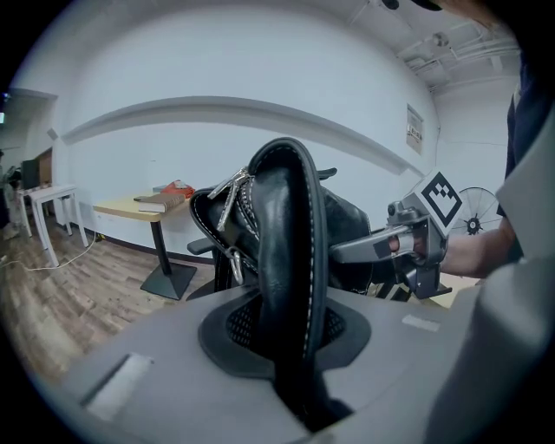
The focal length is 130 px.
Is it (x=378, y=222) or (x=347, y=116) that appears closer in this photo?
(x=347, y=116)

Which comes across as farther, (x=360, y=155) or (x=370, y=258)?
(x=360, y=155)

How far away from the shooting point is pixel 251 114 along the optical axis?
0.830m

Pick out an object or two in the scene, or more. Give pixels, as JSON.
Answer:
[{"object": "thick stitched bag strap", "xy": [290, 251]}]

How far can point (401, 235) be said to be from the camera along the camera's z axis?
0.121m

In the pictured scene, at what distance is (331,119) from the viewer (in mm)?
798

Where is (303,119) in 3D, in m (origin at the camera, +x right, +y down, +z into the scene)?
(0.192, -0.796, 0.864)

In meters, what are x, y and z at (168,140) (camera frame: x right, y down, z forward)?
(-0.899, -0.658, 0.772)

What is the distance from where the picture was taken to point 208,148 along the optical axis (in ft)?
2.838

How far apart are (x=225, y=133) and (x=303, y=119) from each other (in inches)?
23.88

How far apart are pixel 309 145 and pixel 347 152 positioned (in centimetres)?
37.8

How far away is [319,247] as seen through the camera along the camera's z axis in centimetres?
7.5

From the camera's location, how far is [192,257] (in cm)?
114.3

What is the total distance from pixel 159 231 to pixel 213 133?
836mm

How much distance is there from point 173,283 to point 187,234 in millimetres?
445

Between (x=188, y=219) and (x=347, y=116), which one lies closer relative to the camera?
(x=347, y=116)

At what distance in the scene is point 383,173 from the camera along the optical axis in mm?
1157

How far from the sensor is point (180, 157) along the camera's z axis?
0.843m
